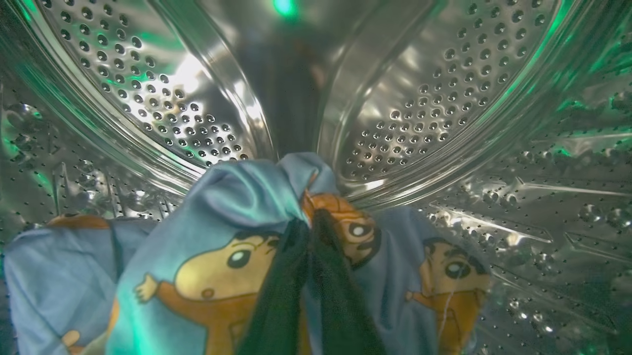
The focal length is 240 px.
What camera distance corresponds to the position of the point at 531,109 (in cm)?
20.5

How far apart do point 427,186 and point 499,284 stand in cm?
11.2

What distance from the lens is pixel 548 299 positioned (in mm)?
161

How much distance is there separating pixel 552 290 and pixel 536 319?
0.023 m

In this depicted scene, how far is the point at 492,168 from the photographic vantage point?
226 mm

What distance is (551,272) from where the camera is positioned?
0.165 meters

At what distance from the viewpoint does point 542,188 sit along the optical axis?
185 mm

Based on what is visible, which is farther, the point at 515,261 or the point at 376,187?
the point at 376,187

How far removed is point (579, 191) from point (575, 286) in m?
0.066

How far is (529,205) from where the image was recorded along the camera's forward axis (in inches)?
7.51

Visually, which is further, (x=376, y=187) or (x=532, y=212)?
(x=376, y=187)

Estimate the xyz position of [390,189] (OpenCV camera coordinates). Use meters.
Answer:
(0.090, 0.017, 0.285)

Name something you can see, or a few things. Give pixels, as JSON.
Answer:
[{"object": "drum", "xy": [419, 98]}, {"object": "clothes", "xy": [232, 236]}]

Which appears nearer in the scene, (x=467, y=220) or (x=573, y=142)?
(x=573, y=142)

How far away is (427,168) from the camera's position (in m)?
0.269

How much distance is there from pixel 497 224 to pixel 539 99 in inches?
4.52

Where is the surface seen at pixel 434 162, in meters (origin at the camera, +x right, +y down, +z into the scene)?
(0.133, -0.013, 0.265)

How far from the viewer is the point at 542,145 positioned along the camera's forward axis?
7.56 inches
